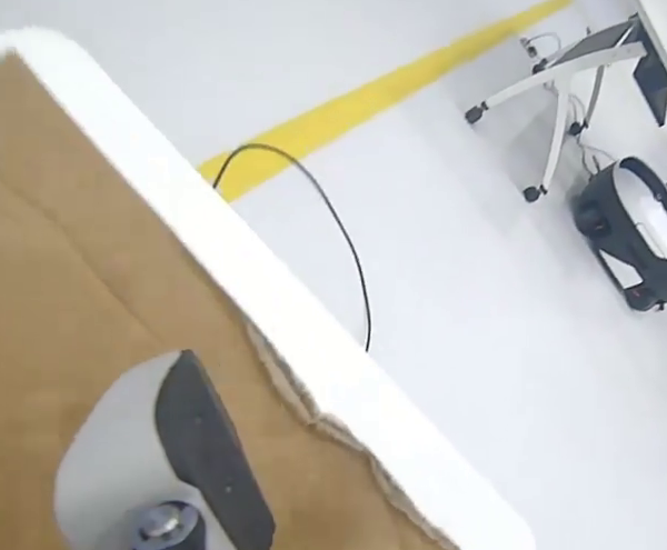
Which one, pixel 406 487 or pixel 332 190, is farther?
pixel 332 190

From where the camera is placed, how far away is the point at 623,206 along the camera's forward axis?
219.8 cm

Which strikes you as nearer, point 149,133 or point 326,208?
point 149,133

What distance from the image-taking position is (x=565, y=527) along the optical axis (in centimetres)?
147.1

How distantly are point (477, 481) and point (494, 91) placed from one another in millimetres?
2376

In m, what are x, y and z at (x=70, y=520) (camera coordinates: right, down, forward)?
(-0.041, 0.038, 0.086)

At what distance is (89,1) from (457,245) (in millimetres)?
1122

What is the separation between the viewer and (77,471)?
8.9cm

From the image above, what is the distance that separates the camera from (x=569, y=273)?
2.15 meters

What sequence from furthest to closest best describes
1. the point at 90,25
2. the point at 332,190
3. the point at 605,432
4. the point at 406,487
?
1. the point at 605,432
2. the point at 332,190
3. the point at 90,25
4. the point at 406,487

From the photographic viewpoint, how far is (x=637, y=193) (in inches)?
87.52

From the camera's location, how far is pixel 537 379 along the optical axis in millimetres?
1718

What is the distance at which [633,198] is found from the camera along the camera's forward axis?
2212mm

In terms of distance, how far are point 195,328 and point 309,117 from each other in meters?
1.37

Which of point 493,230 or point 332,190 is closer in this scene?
point 332,190

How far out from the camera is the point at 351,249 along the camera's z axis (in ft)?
4.90

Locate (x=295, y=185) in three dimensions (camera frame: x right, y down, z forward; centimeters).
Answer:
(-9.4, -22.9, 148.5)

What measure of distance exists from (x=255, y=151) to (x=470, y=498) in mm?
1172

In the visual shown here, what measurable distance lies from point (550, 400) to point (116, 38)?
1570 mm

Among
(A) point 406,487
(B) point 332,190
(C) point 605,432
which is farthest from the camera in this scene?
(C) point 605,432

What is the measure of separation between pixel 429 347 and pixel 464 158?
884mm

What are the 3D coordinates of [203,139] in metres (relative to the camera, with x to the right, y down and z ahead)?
(-0.290, -0.306, 1.380)

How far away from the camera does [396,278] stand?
1539 millimetres
